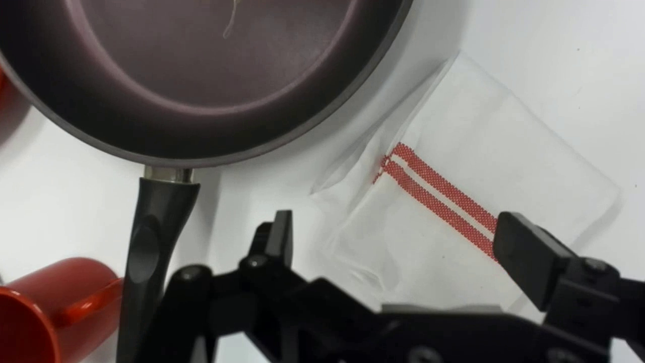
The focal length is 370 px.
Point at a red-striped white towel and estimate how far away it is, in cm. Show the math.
Location: (460, 159)
Edge pixels: (369, 287), (538, 120)
Apparent size = sqrt((538 - 369)^2 + (287 - 120)^2) = 238 px
True size: about 17.6 cm
Depth = focal length * true size / apparent size = 370 * 17.6 / 238 = 27.4 cm
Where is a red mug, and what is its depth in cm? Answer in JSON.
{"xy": [61, 301], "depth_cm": 26.5}
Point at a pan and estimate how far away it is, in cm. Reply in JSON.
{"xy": [189, 82], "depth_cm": 29.5}
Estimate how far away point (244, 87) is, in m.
0.291
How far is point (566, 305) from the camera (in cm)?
9.2
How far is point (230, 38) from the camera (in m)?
0.288
